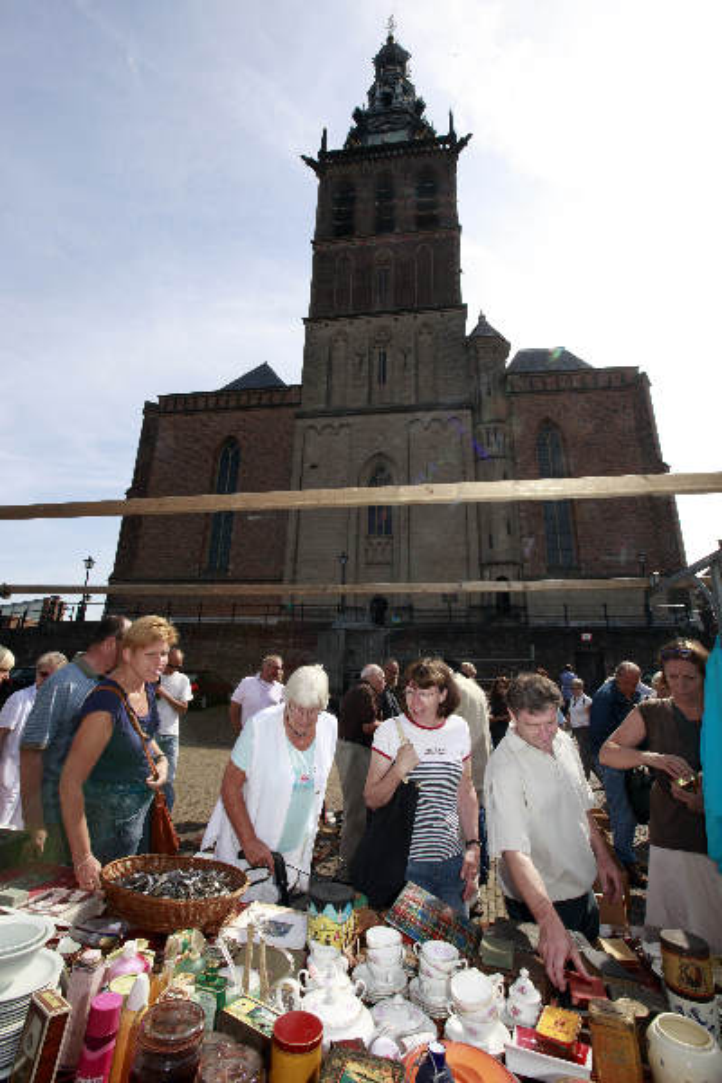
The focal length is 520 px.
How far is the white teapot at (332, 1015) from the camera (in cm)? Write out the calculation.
Opposite edges: (317, 986), (367, 1044)
Physical size ≈ 21.2 cm
Size in pixels = √((367 - 317)² + (1044 - 986)²) = 77 px
Depth = focal length × physical size / size in pixels = 520 × 21.2 / 77 = 143.2 cm
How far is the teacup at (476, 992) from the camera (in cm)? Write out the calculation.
Opposite edges: (449, 993), (502, 993)
Physical size ≈ 15.1 cm
Size in pixels = 502 - 449 = 53 px
Depth = focal length × physical size / size in pixels = 520 × 15.1 / 53 = 148.2 cm
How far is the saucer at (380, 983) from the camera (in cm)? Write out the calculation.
Opposite edges: (353, 978), (407, 978)
Physical size ≈ 16.8 cm
Size in pixels = 407 - 353 = 54 px
Depth = focal length × physical size / size in pixels = 520 × 16.8 / 54 = 161.8 cm
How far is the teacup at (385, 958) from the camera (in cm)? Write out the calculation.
Opposite edges: (366, 959), (404, 955)
Physical size ≈ 12.1 cm
Size in pixels = √((404 - 366)² + (959 - 955)²) = 38 px
Depth = focal length × physical size / size in pixels = 520 × 12.1 / 38 = 165.6 cm
